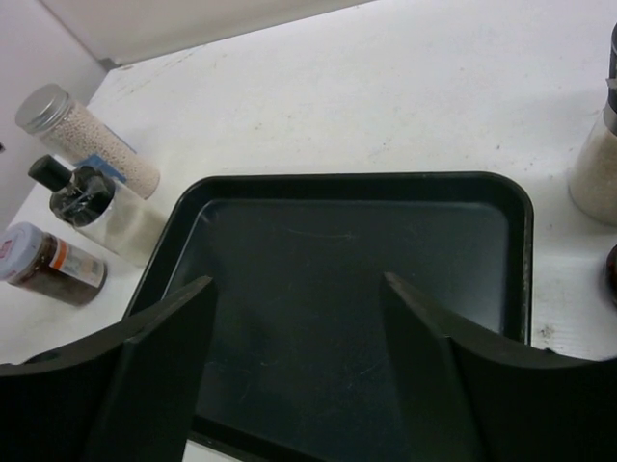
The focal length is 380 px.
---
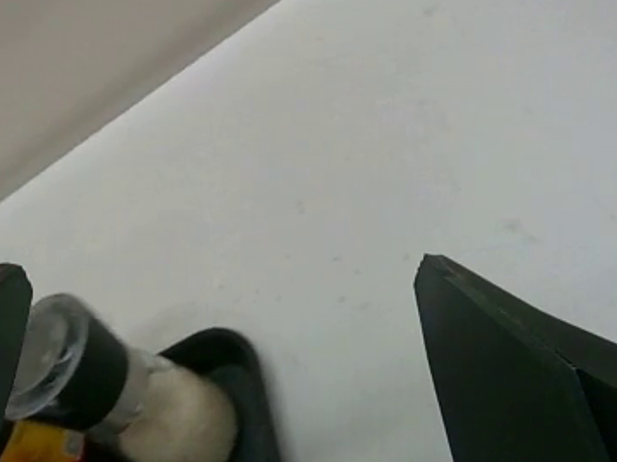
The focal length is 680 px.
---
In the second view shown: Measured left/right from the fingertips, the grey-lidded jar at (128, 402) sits two inches left.
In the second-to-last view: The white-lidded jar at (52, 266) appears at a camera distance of fifteen inches.
